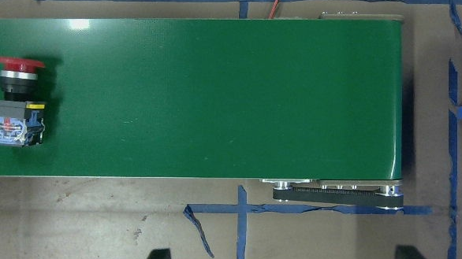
If the red button located at (20, 103) were spun around to face directly toward the green belt located at (221, 92), which side of the picture would it be facing, right or left?
Answer:
right
If the column index for the green belt located at (221, 92) were accidentally copied from the red button located at (20, 103), would it be too large or too small, with columns numbered left to right?
Answer:
too small
